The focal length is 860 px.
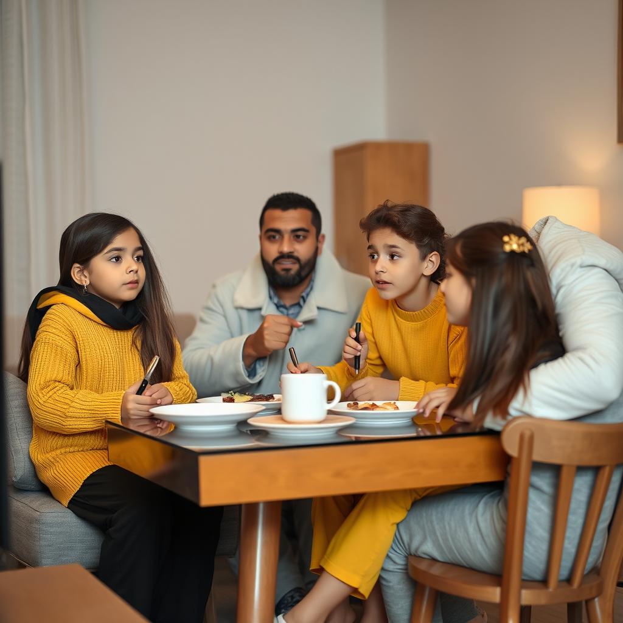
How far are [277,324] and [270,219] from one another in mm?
584

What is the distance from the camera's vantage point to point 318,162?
4.55 m

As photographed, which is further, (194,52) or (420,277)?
(194,52)

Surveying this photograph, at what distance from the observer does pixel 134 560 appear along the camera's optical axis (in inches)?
72.1

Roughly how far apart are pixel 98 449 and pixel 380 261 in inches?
33.3

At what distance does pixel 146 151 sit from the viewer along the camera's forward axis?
414 centimetres

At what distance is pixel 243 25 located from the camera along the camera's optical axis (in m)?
4.34

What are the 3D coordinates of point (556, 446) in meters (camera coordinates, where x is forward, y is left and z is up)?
(1.39, -0.40, -0.22)

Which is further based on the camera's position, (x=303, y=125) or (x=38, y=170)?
(x=303, y=125)

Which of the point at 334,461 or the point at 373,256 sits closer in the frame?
the point at 334,461

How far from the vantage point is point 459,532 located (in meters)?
1.59

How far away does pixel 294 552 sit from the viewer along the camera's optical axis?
2902 mm

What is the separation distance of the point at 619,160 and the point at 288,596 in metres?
1.98

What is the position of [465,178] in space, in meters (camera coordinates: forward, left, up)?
(4.06, -0.73, 0.63)

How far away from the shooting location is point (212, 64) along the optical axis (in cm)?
427

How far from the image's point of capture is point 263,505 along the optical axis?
1.67 m

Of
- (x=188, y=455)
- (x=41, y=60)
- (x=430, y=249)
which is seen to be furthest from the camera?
(x=41, y=60)

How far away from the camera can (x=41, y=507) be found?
6.45 ft

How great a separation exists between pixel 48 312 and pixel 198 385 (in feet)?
2.62

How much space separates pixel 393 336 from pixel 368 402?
23.8 inches

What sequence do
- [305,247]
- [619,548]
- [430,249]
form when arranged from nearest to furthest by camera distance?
[619,548], [430,249], [305,247]

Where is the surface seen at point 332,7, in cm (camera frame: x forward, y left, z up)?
(454, -11, 161)

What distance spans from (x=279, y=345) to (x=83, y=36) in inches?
83.5
